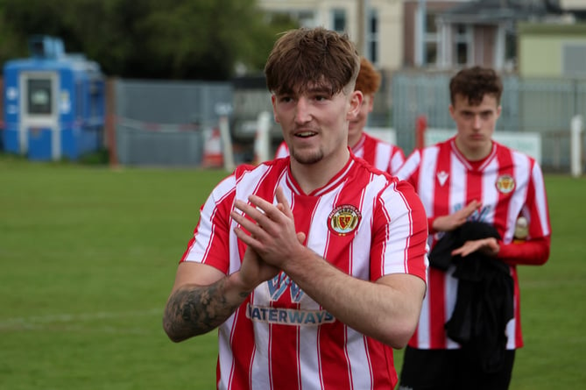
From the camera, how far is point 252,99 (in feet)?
215

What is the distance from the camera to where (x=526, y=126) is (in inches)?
2309

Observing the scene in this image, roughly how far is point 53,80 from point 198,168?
5539 millimetres

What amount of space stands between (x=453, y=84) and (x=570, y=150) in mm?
45774

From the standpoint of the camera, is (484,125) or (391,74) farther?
(391,74)

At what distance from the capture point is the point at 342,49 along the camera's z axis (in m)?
6.41

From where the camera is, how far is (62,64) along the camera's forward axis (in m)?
64.5

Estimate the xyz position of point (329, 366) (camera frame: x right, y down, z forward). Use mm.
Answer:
(117, 548, 6710)

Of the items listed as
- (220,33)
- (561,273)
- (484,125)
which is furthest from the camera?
(220,33)

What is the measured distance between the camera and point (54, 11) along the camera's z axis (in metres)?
79.4

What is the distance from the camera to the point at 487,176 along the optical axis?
1159cm

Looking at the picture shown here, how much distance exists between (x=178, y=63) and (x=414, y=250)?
71826 millimetres

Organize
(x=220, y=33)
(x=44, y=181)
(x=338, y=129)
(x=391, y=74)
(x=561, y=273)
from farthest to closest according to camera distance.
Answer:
(x=220, y=33)
(x=391, y=74)
(x=44, y=181)
(x=561, y=273)
(x=338, y=129)

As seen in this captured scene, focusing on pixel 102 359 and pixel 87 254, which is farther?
pixel 87 254

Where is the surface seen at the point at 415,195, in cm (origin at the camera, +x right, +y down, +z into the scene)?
(40, 0, 683)

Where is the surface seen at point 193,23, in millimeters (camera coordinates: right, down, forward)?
(-3683, -6332, 77584)

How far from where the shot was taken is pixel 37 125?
65.0m

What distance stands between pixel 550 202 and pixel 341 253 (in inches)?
1328

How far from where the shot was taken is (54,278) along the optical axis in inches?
942

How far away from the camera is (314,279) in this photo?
6.00 metres

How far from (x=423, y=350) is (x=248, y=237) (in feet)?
18.7

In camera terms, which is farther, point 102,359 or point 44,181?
point 44,181

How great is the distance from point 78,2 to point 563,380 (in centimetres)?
6331
